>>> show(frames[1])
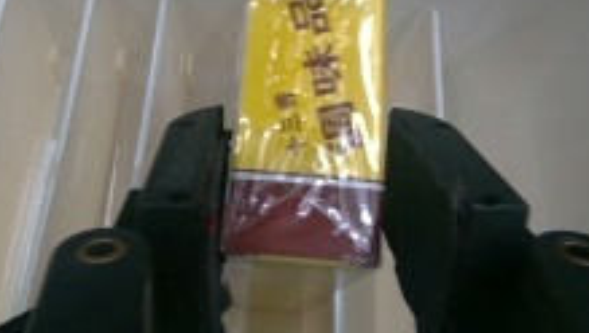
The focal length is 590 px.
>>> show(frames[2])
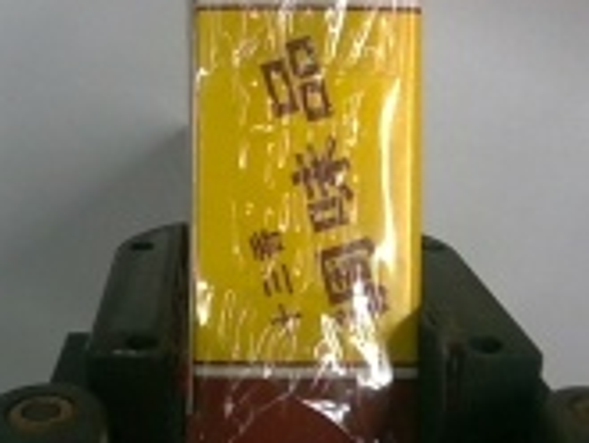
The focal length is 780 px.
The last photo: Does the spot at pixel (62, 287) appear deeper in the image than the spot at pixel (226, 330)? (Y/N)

Y

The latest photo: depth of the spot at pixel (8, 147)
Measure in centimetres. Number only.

19.3

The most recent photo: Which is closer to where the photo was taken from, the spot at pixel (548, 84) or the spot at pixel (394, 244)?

spot at pixel (394, 244)

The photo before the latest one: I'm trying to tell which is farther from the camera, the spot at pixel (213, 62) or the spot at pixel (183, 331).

spot at pixel (213, 62)

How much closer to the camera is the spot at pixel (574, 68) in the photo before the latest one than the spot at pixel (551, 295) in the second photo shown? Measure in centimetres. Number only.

4.5

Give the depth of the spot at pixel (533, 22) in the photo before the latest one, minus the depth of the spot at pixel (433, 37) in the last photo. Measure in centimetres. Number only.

-3.3

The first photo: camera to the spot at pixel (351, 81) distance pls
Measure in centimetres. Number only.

9.0

